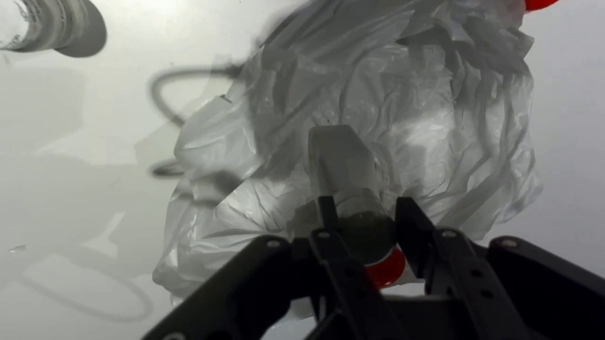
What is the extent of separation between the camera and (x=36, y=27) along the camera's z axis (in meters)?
0.195

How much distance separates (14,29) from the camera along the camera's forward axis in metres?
0.188

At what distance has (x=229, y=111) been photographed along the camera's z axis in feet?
0.797

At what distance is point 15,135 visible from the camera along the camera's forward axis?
28.8 centimetres

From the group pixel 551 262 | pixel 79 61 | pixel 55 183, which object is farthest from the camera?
pixel 55 183

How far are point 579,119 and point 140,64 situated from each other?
0.462m

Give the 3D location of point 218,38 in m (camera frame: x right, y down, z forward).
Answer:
(-0.071, -0.111, 0.287)

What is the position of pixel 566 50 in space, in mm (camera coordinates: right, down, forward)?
(269, -125, 356)

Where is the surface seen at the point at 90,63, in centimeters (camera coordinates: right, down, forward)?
(-17.0, -8.7, 27.6)

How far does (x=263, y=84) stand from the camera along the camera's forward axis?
0.775ft

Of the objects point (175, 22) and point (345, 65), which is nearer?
point (345, 65)

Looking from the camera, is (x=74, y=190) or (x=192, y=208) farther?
(x=74, y=190)

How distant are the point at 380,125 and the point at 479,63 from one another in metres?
0.103

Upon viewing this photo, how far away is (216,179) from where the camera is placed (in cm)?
23.9

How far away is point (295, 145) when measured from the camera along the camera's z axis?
254 millimetres

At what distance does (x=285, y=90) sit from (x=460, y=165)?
228 mm

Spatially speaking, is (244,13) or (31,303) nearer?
(244,13)

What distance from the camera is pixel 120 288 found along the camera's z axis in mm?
368

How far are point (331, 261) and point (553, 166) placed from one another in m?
0.430

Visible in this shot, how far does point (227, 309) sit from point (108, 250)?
0.315 meters

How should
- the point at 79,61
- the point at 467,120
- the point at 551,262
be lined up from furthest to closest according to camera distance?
the point at 467,120 → the point at 79,61 → the point at 551,262

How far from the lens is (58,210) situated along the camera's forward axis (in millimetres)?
320

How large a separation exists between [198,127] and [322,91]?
9.3 cm
